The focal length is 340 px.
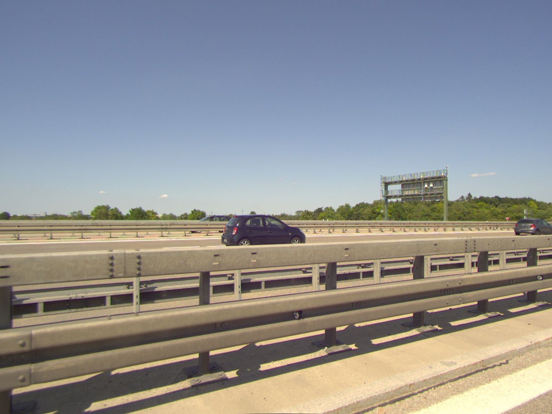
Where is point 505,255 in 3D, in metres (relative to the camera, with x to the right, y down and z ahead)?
(5.68, 1.14, 8.22)

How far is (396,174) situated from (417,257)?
71.6 metres

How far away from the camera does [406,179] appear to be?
68.9 m

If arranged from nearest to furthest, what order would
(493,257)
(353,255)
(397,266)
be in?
1. (353,255)
2. (397,266)
3. (493,257)

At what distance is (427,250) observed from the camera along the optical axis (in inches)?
155

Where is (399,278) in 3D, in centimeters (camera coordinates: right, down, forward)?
(324, 180, 877)

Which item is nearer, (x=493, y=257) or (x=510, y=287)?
(x=510, y=287)

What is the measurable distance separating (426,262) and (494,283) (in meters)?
2.27

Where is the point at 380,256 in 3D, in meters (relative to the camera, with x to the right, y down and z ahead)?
(1.10, 0.50, 3.55)

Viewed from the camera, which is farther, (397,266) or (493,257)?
(493,257)

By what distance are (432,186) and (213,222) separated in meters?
60.7

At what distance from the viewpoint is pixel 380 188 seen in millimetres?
73906

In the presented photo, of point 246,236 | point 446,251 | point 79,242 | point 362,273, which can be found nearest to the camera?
point 446,251

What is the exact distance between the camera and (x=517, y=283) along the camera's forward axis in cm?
447

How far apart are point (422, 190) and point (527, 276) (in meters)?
65.7

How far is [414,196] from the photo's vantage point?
68361 mm

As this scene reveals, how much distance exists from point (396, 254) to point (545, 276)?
2.77 metres

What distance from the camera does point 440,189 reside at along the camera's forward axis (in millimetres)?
62085

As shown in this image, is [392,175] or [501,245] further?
[392,175]

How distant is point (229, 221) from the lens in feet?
49.0

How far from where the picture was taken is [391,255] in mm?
3646

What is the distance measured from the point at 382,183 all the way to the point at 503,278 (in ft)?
241

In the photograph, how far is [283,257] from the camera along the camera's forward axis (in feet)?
9.84
